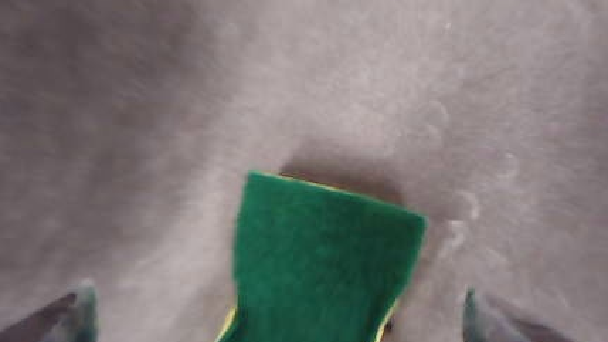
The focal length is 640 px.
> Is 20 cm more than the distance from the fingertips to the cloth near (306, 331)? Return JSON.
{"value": true}
